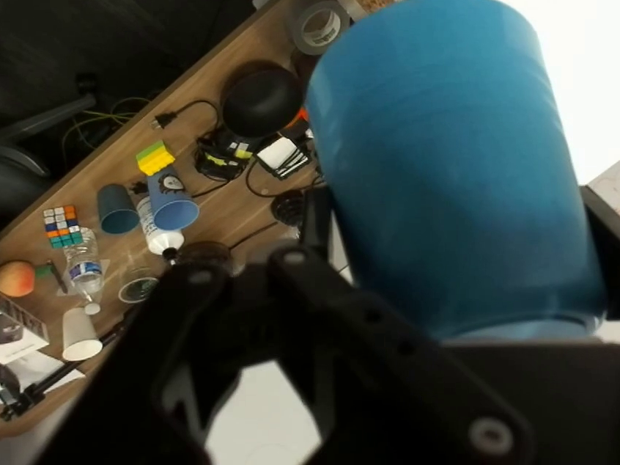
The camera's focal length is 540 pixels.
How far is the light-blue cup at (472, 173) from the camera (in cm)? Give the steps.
Real size ≈ 6.3 cm
Edge pixels: (336, 210), (566, 148)
Size in the image = √((566 − 336)² + (210 − 148)²) = 238 px
Distance = focal length × real size ÷ size in the image = 540 × 6.3 ÷ 238 = 14.3 cm
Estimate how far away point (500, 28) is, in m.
0.150
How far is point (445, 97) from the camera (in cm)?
13.6
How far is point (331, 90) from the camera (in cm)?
15.5
